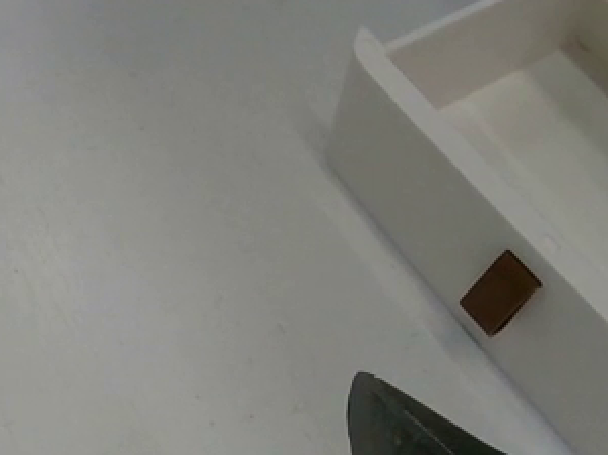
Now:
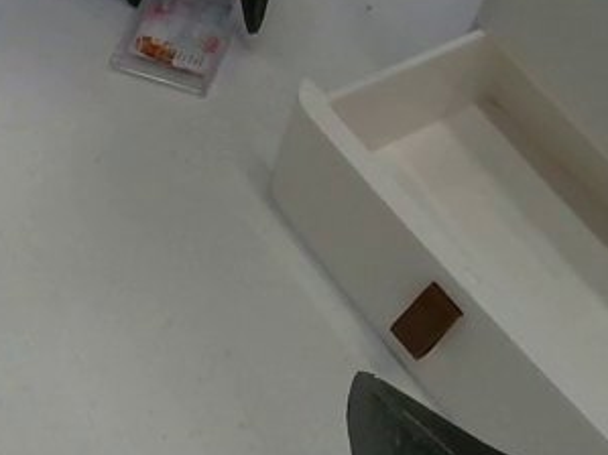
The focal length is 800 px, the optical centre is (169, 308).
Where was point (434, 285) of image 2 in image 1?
[508, 253]
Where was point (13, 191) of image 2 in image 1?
[54, 165]
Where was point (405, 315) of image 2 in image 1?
[476, 288]
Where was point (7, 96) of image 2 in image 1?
[48, 65]
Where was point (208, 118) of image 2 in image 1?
[261, 79]
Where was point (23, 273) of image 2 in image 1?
[64, 250]
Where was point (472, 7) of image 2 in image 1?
out of view
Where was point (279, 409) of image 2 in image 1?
[337, 391]
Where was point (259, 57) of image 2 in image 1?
[317, 11]
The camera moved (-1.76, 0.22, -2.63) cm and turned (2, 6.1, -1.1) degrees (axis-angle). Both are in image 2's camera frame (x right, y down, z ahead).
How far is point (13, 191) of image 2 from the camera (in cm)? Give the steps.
In image 1: (54, 165)
Lens distortion: small
Without the rotation = (54, 165) rotated by (-2, -6.1, 1.1) degrees = (-31, 188)
Shift in x = -31 - 13 = -44 px
Pixels from centre = -31 - 169 = -200 px
Depth = (focal length × move right - pixels from centre × move ahead) / shift = (800 × (-1.76) - (-200) × (-2.63)) / (-44) = (-1408 - 526) / (-44) = -1934 / (-44) = 44.0 cm
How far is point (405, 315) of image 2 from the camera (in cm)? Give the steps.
In image 1: (476, 288)
Lens distortion: small
Without the rotation = (476, 288) rotated by (-2, -6.1, 1.1) degrees = (382, 321)
Shift in x = 382 - 405 = -23 px
Pixels from centre = 382 - 169 = 213 px
Depth = (focal length × move right - pixels from centre × move ahead) / shift = (800 × (-1.76) - 213 × (-2.63)) / (-23) = (-1408 - (-560.19)) / (-23) = -847.81 / (-23) = 36.9 cm
